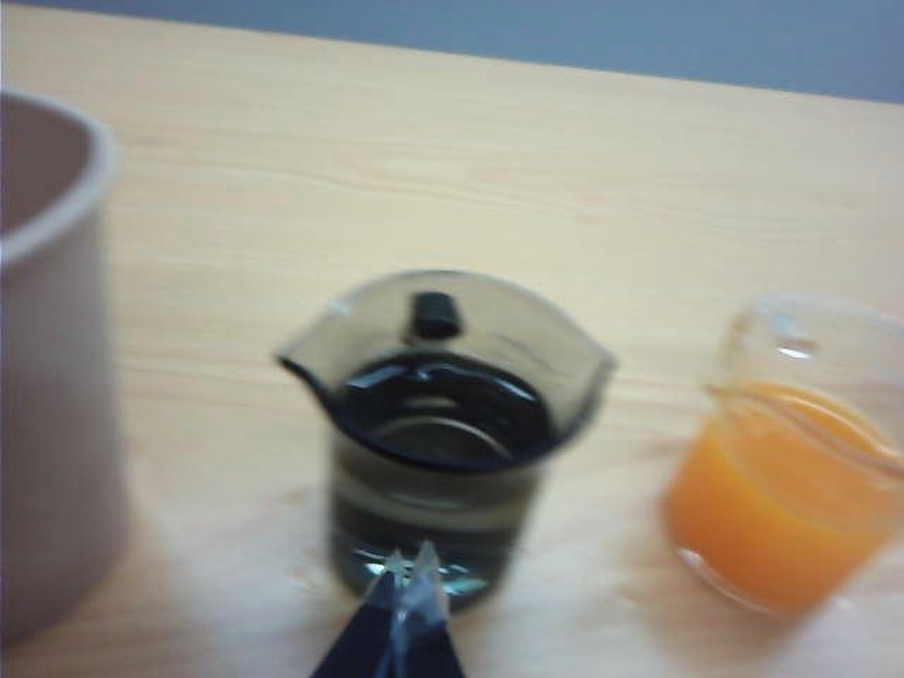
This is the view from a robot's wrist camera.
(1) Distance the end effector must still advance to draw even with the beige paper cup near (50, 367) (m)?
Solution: Approximately 0.022 m.
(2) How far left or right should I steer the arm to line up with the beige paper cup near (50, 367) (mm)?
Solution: That's 57 mm to the left.
